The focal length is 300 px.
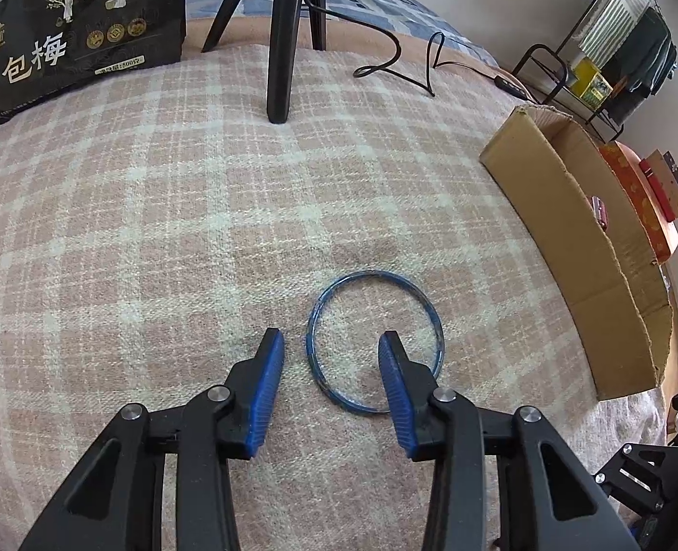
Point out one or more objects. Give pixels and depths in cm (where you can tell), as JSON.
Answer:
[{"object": "black printed bag", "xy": [71, 36]}, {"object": "cable", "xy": [400, 76]}, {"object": "metal rack", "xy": [561, 76]}, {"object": "thin blue bangle", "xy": [423, 298]}, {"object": "box", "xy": [567, 248], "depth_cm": 17.1}, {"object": "black tripod leg", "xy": [283, 55], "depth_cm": 15.6}]

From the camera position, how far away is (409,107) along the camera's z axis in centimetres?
22.3

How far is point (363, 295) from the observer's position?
0.469 ft

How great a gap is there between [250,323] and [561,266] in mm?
219

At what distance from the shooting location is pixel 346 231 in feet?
0.504

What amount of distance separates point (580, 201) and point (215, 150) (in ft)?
0.780

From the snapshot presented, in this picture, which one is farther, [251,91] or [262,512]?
[251,91]

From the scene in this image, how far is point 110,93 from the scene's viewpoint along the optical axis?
14.8cm

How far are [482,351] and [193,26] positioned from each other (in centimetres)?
40.3

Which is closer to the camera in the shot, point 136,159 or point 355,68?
point 136,159

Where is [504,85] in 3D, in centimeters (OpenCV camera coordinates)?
(26.1, -28.9, 33.6)

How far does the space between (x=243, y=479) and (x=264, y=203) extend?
13.2 cm

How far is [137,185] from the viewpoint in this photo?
13.0 centimetres

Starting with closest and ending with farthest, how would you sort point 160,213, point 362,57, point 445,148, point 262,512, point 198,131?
point 262,512 < point 160,213 < point 198,131 < point 445,148 < point 362,57

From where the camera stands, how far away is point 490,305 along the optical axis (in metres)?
0.162

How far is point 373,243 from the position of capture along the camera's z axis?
0.155 meters

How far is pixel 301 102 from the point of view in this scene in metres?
0.190

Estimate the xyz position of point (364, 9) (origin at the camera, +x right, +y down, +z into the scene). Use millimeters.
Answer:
(53, -493, 386)
